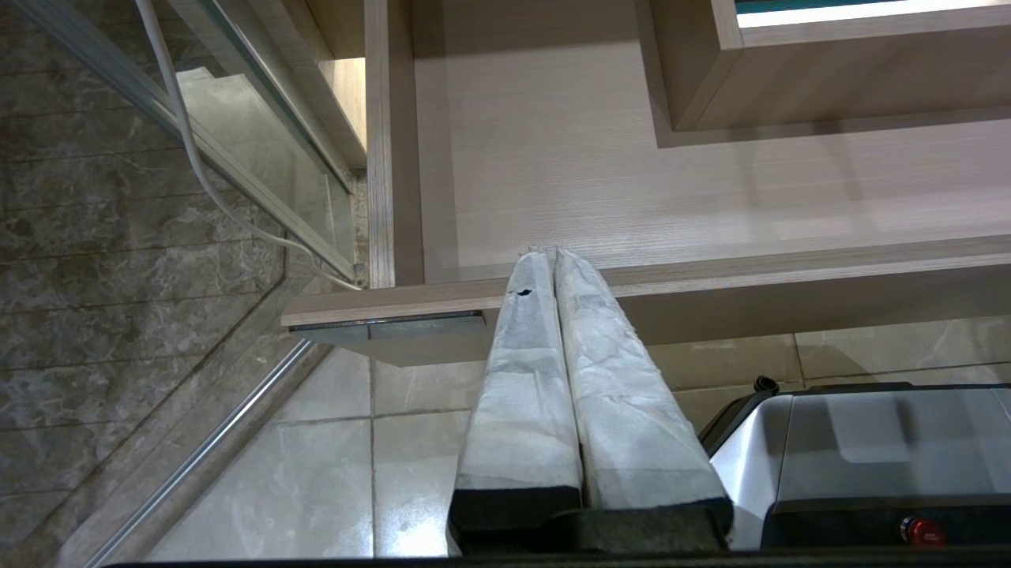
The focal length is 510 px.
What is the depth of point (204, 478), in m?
0.667
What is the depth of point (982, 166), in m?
0.498
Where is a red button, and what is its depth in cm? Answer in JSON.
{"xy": [921, 531], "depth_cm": 43.2}
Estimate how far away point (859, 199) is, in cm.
49.0
